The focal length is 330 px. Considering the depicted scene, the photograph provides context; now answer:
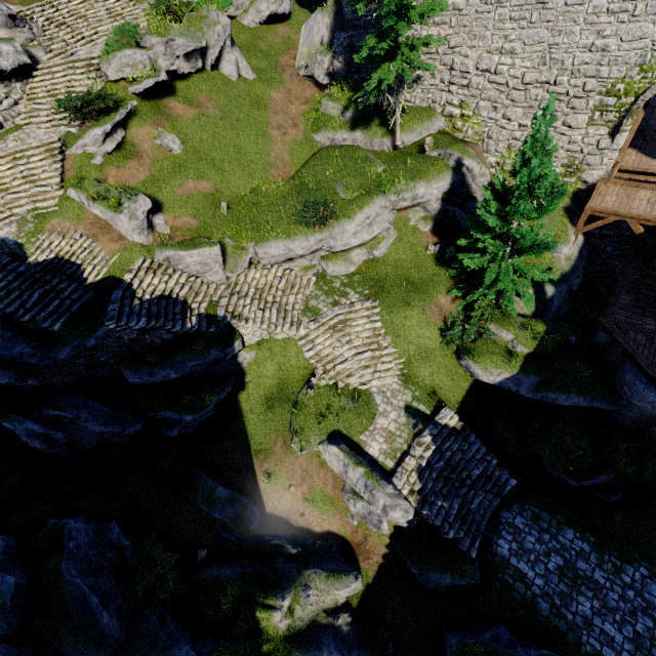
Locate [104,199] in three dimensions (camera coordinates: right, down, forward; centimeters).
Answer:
(-1013, -582, 1484)

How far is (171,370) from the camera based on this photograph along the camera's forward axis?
1398 centimetres

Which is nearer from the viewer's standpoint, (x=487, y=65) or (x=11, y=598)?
(x=11, y=598)

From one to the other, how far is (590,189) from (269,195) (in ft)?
53.9

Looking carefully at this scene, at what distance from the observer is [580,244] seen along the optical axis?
17094 mm

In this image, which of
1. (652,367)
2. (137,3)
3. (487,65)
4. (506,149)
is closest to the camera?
(652,367)

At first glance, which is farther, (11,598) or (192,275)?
(192,275)

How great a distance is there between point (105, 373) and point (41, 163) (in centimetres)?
1021

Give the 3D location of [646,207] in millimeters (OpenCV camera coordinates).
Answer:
(13865, -5247, 14289)

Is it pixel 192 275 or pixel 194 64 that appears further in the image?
pixel 194 64

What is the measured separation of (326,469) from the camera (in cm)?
1373

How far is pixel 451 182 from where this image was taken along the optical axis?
15.8m

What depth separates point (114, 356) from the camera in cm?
1401

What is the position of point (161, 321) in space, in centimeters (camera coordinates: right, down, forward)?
(-691, -28, 1362)

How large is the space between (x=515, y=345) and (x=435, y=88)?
14.0 metres

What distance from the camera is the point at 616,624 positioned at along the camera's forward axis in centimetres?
1105

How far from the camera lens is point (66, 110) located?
14938mm

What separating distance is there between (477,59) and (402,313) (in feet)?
41.4

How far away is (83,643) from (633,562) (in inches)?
706

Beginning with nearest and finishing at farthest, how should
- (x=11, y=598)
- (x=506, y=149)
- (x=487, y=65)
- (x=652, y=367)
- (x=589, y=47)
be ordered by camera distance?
(x=11, y=598), (x=652, y=367), (x=589, y=47), (x=487, y=65), (x=506, y=149)

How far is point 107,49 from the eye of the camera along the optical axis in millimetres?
15555

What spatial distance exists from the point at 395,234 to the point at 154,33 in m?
15.7

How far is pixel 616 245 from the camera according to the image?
17.1 metres
